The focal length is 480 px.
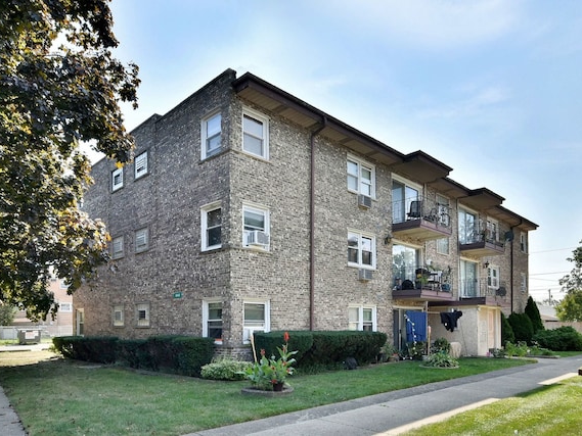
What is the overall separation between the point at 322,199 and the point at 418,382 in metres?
6.94

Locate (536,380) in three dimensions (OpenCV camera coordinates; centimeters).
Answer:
(663, 439, 1275)

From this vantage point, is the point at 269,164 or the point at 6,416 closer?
the point at 6,416

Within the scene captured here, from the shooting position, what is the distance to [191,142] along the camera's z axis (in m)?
15.8

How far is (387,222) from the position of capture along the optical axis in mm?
19244

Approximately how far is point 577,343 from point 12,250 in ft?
86.3

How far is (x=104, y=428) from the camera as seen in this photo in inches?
288

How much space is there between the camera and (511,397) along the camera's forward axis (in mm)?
9967

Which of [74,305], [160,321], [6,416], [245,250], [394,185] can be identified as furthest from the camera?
[74,305]

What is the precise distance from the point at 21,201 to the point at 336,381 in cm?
812

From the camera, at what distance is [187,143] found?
52.6ft

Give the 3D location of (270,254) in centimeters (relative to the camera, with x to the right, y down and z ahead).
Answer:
(-62, 112, 1446)

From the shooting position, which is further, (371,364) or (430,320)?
(430,320)

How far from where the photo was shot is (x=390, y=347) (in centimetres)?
1768

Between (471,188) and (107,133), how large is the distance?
1963 centimetres

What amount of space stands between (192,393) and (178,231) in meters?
7.00

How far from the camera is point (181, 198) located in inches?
630

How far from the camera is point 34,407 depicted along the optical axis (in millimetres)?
9133

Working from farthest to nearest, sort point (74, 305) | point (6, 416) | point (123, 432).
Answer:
point (74, 305) > point (6, 416) > point (123, 432)

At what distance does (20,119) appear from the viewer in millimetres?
10049

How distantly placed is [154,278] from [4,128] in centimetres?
910

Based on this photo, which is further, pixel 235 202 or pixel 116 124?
pixel 235 202

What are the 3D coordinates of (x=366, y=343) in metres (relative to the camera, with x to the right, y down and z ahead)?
(2.47, 4.10, 15.44)
